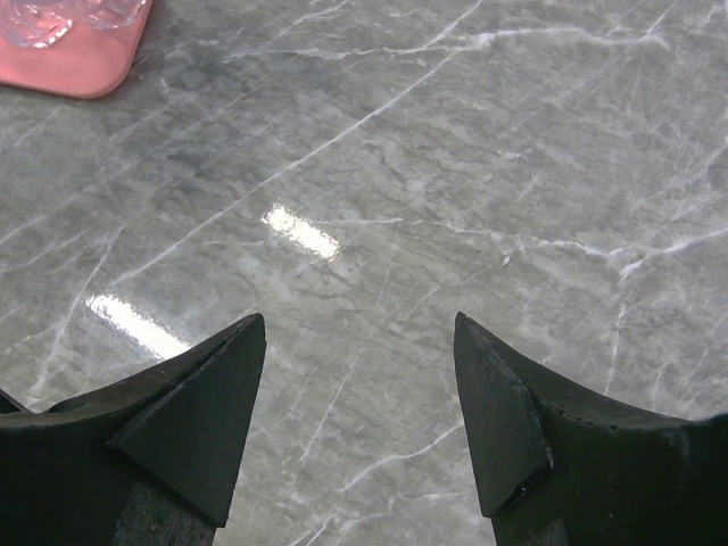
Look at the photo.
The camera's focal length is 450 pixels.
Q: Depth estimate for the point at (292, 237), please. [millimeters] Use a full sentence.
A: The point at (292, 237) appears at a camera distance of 338 millimeters.
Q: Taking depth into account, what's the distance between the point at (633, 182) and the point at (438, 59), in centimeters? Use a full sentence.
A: The vector from the point at (633, 182) to the point at (438, 59) has a length of 18.1 centimeters.
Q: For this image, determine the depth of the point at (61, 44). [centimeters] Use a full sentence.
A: From where the picture was taken, the point at (61, 44) is about 37.0 centimeters away.
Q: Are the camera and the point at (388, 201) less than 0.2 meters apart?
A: No.
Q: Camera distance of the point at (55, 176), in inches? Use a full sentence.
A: The range from the camera to the point at (55, 176) is 13.9 inches.
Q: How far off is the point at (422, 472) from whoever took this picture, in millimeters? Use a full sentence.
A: Measured from the camera, the point at (422, 472) is 306 millimeters away.
